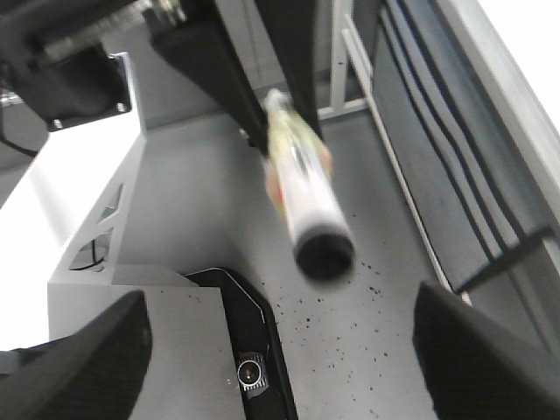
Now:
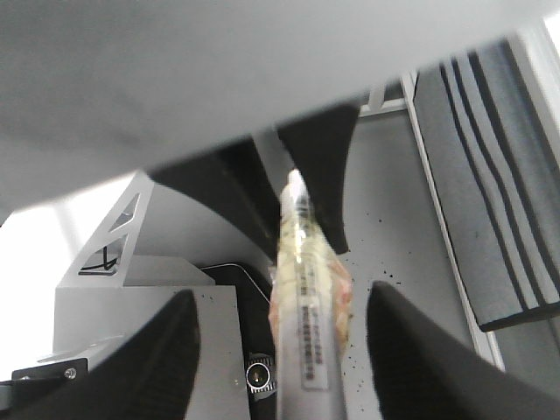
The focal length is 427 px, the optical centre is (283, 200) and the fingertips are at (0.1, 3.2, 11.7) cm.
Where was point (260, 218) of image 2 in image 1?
[252, 105]
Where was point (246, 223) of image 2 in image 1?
[239, 110]
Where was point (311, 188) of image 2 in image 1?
[288, 73]
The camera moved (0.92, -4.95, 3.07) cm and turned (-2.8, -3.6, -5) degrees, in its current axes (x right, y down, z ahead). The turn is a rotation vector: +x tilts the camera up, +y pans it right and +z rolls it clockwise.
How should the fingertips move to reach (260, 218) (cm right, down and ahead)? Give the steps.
Same point in image 1: (252, 105)
Lens distortion: small
With the camera's turn undone = (252, 105) rotated by (2.8, 3.6, 5) degrees = (288, 82)
Parallax in y = 82 − 218 = -136 px
Pixels from centre = 82 − 200 = -118 px
Depth = (focal length × move down − pixels from centre × move ahead) / parallax = (427 × (-4.95) − (-118) × 3.07) / (-136) = (-2113.65 − (-362.26)) / (-136) = -1751.39 / (-136) = 12.9 cm
Right of the camera = (x − centre x) × depth / focal length = (260 − 283) × 12.9 / 427 = -0.7 cm
Down from the camera = (y − centre y) × depth / focal length = (218 − 200) × 12.9 / 427 = 0.5 cm
From the fingertips = (right, down, depth) − fingertips = (-0.7, 0.5, 12.9) − (0.1, 3.2, 11.7) = (-0.8, -2.7, 1.2) cm
Is that point where the fingertips would close? no
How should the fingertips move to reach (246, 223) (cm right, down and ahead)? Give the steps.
Same point in image 1: (239, 110)
Lens distortion: small
With the camera's turn undone = (239, 110) rotated by (2.8, 3.6, 5) degrees = (275, 86)
Parallax in y = 86 − 223 = -137 px
Pixels from centre = 86 − 200 = -114 px
Depth = (focal length × move down − pixels from centre × move ahead) / parallax = (427 × (-4.95) − (-114) × 3.07) / (-137) = (-2113.65 − (-349.98)) / (-137) = -1763.67 / (-137) = 12.9 cm
Right of the camera = (x − centre x) × depth / focal length = (246 − 283) × 12.9 / 427 = -1.1 cm
Down from the camera = (y − centre y) × depth / focal length = (223 − 200) × 12.9 / 427 = 0.7 cm
From the fingertips = (right, down, depth) − fingertips = (-1.1, 0.7, 12.9) − (0.1, 3.2, 11.7) = (-1.2, -2.5, 1.2) cm
Is that point where the fingertips would close? no
